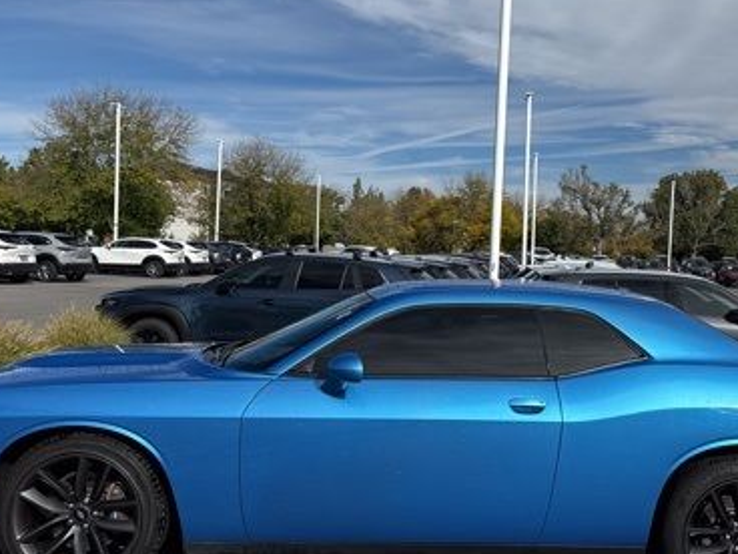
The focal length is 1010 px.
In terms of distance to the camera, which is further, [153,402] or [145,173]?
[145,173]

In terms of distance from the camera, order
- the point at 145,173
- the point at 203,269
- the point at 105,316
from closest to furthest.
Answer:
the point at 105,316
the point at 203,269
the point at 145,173

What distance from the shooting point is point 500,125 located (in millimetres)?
17190

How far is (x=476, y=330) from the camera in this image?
4837 mm

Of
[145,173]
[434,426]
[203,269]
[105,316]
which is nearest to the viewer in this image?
[434,426]

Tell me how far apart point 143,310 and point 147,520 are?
24.0 feet

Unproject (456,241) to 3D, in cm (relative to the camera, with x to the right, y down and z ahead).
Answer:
(632, -253, 7283)

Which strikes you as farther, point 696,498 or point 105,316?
point 105,316

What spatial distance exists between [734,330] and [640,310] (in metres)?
5.96

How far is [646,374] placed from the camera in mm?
4659

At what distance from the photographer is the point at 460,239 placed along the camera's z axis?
72368 millimetres

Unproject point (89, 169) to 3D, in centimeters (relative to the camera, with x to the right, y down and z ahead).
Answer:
(-1602, -618, 5955)

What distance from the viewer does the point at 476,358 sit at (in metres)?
4.76

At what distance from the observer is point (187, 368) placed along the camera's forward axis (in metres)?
5.10

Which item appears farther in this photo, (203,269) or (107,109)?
(107,109)

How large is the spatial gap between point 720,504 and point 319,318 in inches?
86.0

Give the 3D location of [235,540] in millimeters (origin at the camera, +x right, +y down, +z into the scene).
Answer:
(-603, 1202, 4687)

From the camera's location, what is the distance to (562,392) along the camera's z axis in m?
4.62

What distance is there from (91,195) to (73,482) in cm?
5551

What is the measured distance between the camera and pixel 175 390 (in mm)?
4764

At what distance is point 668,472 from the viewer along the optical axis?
4.56 meters

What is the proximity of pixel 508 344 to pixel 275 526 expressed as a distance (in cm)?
136

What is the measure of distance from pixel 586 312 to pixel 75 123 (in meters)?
58.4
